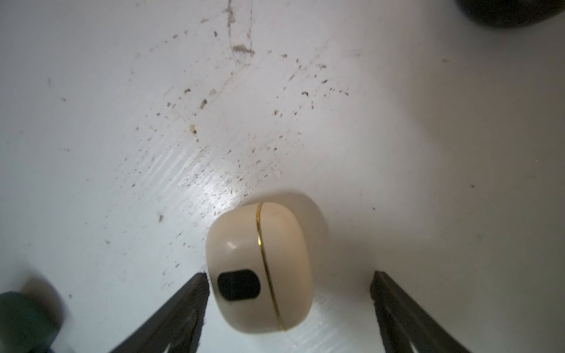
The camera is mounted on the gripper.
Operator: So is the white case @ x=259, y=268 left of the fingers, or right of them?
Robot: Left
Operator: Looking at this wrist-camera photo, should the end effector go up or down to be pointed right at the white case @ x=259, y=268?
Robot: Up
